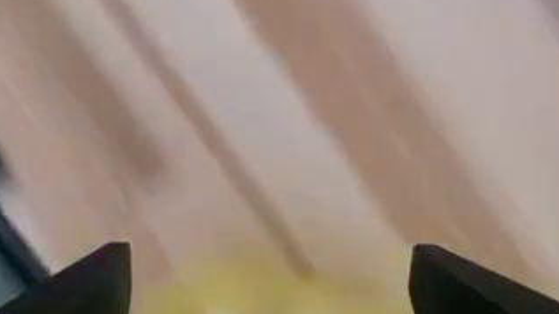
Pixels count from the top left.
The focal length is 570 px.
### The yellow bin at (261, 293) — depth (inches)?
About 9.7 inches.

### How far is the yellow bin at (261, 293) to the point at (369, 138) (inches)?
About 3.2 inches.

### Need depth of the point at (161, 22) from the camera. Answer in inches.
About 9.0 inches.

### Give me the range from the camera to the point at (313, 133). Answer in inches.
About 9.3 inches.

